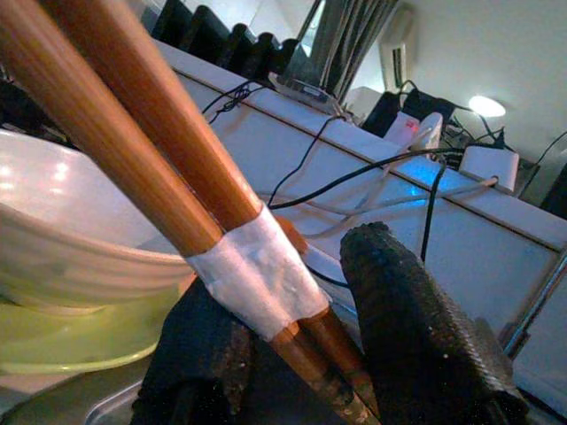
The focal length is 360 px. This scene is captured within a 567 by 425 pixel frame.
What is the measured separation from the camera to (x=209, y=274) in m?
0.064

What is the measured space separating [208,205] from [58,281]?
13.8 cm

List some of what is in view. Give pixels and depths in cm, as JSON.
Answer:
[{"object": "white bowl", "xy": [71, 238], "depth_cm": 14.5}, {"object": "chopsticks", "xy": [168, 150], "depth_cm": 5.8}]

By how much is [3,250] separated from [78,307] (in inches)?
1.89

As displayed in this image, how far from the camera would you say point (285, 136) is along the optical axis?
593 mm

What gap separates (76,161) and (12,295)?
11.5 centimetres

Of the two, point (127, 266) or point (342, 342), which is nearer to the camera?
point (342, 342)

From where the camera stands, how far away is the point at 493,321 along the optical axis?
18.60 inches

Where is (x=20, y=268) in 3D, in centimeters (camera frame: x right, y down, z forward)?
(-11.7, 2.6, 15.7)

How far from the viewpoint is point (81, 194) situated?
0.831 feet

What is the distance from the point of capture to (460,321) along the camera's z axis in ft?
0.202

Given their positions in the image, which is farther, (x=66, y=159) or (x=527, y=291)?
(x=527, y=291)

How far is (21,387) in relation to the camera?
0.150 m

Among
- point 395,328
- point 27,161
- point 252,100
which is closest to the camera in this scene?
point 395,328

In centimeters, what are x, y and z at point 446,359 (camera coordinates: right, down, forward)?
(2.7, 2.4, 5.7)

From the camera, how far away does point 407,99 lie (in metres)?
0.590

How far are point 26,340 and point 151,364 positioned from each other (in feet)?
0.465

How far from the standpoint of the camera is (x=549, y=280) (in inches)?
16.53
